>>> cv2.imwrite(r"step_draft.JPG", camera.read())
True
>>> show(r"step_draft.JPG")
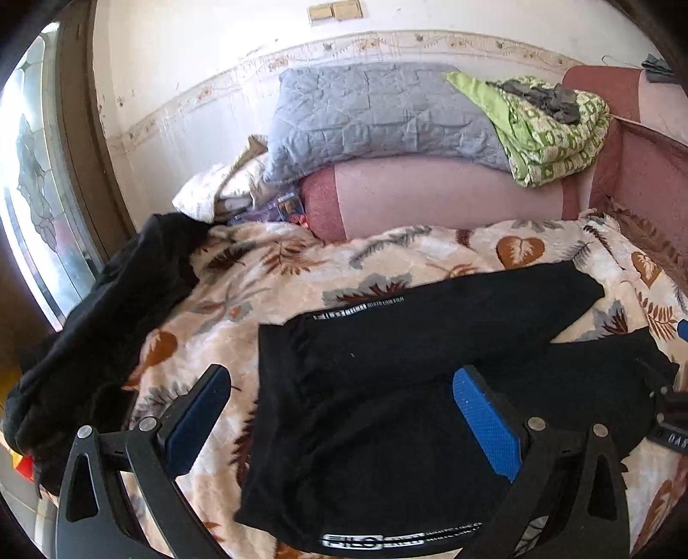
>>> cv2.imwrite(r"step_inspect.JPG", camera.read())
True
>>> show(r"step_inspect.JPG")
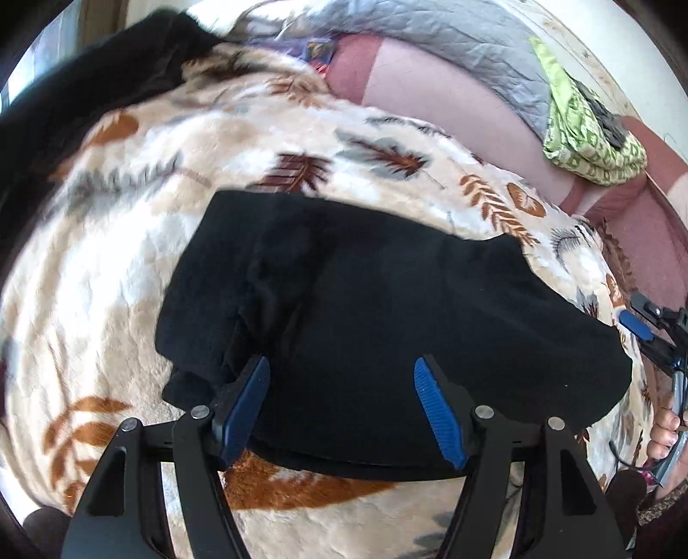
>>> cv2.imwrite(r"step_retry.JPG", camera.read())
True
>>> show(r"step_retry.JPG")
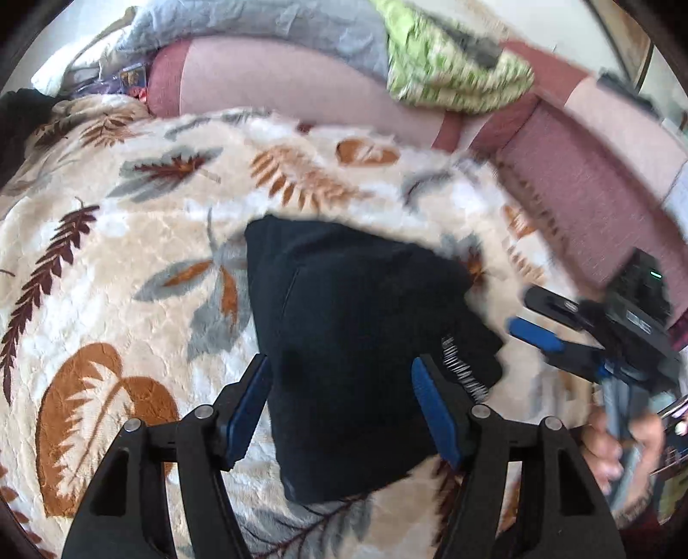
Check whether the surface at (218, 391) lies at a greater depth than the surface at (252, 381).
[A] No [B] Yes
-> B
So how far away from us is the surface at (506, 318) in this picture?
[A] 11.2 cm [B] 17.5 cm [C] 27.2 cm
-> C
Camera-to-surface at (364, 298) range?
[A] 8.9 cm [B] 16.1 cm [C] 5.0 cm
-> B
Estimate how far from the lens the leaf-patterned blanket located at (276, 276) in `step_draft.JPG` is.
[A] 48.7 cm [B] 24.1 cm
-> A
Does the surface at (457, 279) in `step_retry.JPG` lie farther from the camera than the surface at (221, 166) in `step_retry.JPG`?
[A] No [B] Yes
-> A
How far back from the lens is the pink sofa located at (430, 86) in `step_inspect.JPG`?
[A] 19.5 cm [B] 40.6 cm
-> B
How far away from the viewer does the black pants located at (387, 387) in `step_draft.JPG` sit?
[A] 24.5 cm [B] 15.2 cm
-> A
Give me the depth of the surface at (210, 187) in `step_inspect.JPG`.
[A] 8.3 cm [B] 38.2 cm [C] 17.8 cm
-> C
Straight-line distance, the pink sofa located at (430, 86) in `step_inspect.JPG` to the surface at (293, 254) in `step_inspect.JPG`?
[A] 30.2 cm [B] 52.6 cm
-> B
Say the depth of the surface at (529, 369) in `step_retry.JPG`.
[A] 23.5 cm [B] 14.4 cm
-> A
